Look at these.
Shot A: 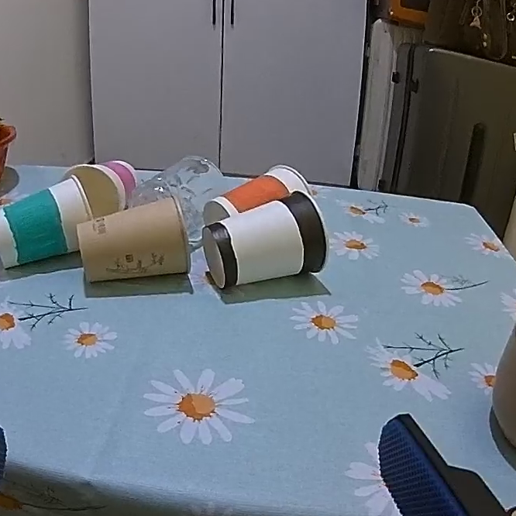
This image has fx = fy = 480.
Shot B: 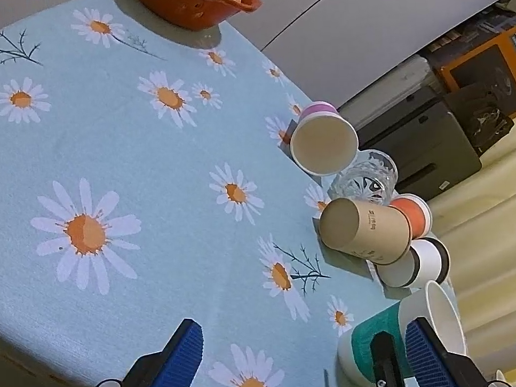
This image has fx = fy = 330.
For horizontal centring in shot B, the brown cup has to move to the left.
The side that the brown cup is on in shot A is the left.
